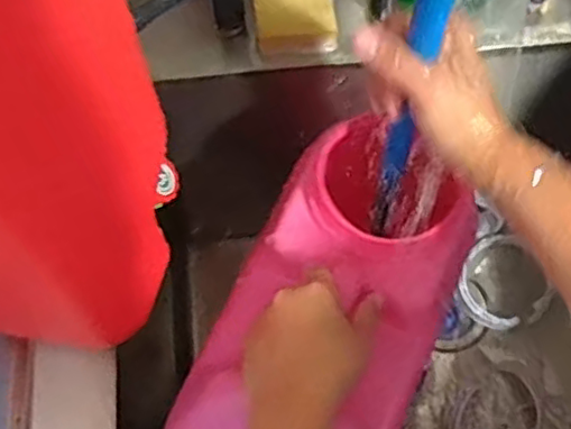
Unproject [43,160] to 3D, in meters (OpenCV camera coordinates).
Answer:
(-0.116, -0.025, 0.358)

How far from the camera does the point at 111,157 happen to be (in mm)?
401

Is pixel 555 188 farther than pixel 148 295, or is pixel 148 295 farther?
pixel 148 295

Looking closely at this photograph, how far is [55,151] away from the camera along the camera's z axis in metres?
0.36

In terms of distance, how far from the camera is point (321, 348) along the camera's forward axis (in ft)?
1.46

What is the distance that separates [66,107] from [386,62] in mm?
181

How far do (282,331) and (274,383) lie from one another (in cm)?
3.6

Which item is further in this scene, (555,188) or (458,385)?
(458,385)

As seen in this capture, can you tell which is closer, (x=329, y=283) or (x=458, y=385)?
(x=329, y=283)

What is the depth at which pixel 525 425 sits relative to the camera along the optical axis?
866 millimetres

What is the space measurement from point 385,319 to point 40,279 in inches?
9.69

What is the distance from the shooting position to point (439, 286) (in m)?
0.55

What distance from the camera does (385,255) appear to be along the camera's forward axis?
52.7cm

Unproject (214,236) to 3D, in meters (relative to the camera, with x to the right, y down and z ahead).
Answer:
(-0.093, 0.031, 0.965)

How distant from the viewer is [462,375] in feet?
2.95

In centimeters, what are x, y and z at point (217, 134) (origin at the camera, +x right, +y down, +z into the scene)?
(-8.6, -10.2, 93.9)

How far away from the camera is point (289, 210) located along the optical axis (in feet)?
1.86

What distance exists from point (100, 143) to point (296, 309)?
0.17m

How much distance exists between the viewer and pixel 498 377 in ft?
2.93

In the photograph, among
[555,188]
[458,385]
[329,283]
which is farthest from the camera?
[458,385]

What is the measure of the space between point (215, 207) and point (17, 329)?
0.45 meters

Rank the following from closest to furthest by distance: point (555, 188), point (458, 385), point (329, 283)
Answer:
point (555, 188) → point (329, 283) → point (458, 385)
